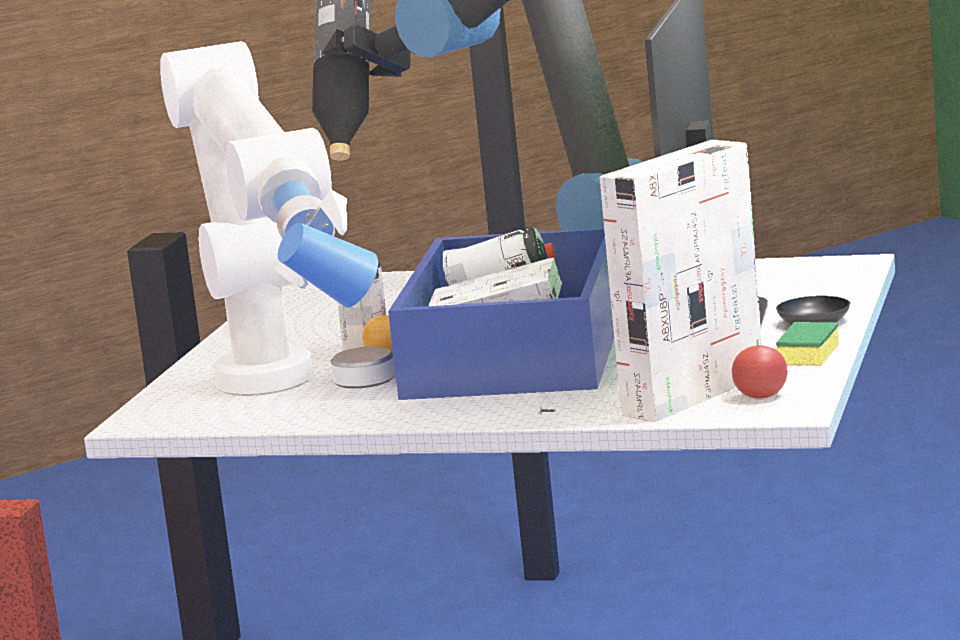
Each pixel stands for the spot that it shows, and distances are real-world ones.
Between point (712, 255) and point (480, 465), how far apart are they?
2.624m

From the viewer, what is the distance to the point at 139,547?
5368 mm

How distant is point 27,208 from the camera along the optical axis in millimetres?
5838

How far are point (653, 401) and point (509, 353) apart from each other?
0.806 ft

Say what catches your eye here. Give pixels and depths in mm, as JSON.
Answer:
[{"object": "jar", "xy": [495, 256], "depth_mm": 3359}, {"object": "bowl", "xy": [813, 309], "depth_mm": 3423}]

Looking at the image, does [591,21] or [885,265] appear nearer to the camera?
[885,265]

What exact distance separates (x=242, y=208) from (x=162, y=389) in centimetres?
37.8

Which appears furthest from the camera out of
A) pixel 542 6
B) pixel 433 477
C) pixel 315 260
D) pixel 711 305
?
pixel 433 477

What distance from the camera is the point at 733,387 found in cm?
314.4

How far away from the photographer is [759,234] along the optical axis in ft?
23.193

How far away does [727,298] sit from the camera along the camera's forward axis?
3.115 m

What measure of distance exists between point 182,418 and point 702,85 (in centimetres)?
88.0

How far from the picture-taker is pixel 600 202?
3586 millimetres

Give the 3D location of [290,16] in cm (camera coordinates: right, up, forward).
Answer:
(-46.3, 74.2, 613.3)

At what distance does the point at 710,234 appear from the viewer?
10.096 ft

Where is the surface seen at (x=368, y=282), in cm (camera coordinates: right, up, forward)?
(-13.1, 4.4, 293.5)

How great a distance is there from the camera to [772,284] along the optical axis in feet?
11.826

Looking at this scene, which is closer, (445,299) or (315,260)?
(315,260)
